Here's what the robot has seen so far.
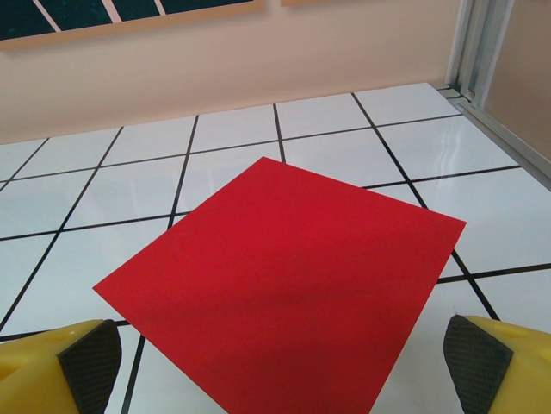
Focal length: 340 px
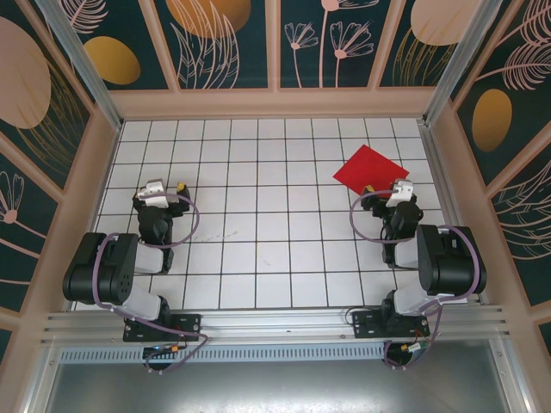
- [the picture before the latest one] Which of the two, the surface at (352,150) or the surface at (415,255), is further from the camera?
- The surface at (352,150).
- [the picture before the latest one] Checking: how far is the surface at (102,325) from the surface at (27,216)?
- 0.30 m.
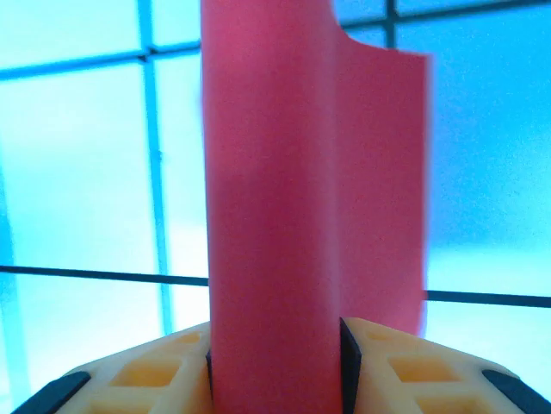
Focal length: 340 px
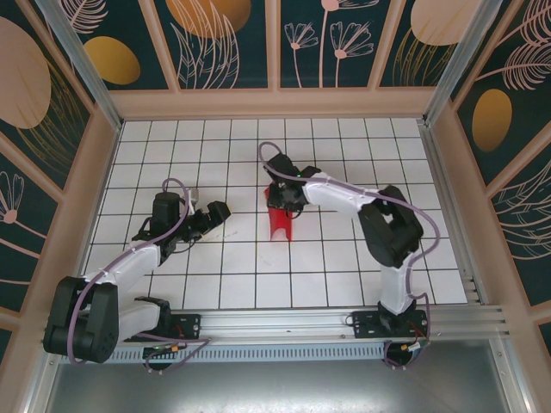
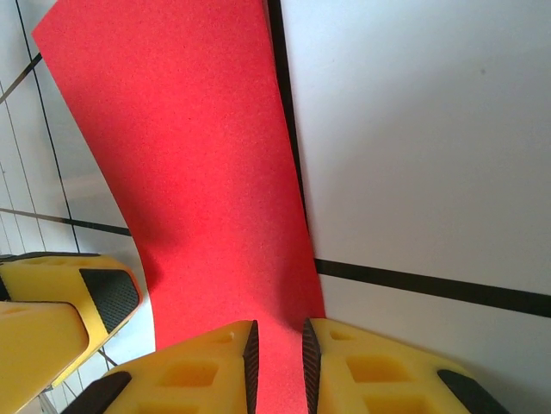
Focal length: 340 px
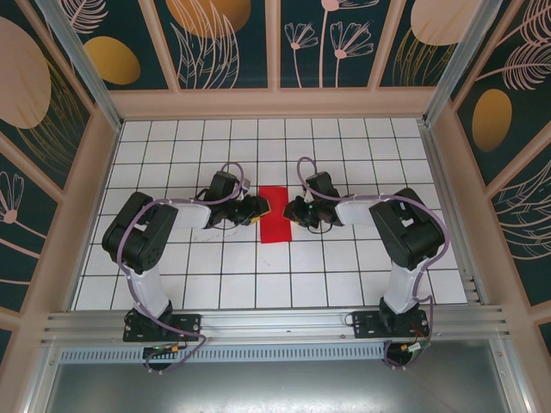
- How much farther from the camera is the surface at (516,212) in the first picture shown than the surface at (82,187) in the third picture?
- 0.08 m.
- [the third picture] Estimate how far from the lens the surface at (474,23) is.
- 0.11 m.
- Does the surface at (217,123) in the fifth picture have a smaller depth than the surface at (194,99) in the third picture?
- Yes.
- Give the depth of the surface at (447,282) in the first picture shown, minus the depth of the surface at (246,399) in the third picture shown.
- 0.14 m.
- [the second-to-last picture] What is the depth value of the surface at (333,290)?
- 0.09 m.
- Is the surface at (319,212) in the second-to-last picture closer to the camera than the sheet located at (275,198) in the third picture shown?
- No.
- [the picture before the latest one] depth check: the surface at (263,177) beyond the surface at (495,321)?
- Yes.
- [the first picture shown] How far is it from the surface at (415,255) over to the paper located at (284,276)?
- 0.09 m.
